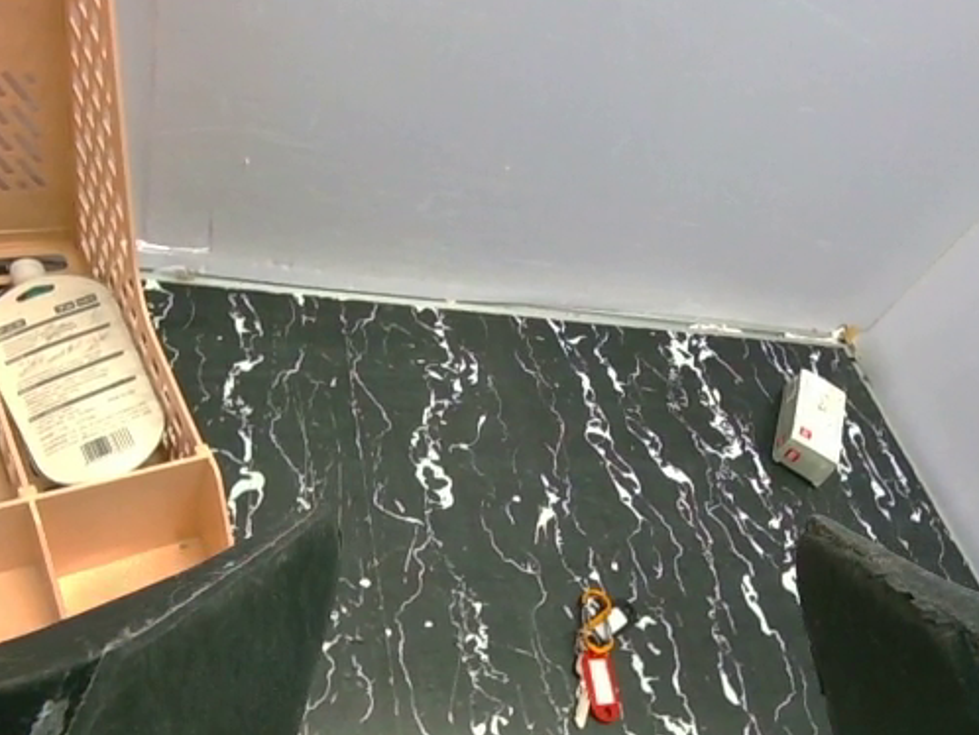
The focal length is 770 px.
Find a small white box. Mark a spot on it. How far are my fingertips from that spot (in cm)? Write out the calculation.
Where the fingertips would meet: pixel (564, 529), depth ~ 14.9 cm
Small white box: pixel (812, 407), depth ~ 75.5 cm
Ahead = object depth - fingertip depth = 75.5 - 14.9 = 60.6 cm
Right of the fingertips ~ 23.6 cm
Down from the fingertips ~ -4.2 cm
Straight-line distance = sqrt(ahead**2 + right**2 + down**2) = sqrt(60.6**2 + 23.6**2 + (-4.2)**2) = 65.2 cm
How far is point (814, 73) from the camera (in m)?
0.632
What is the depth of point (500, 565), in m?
0.546
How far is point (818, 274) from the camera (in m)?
0.852
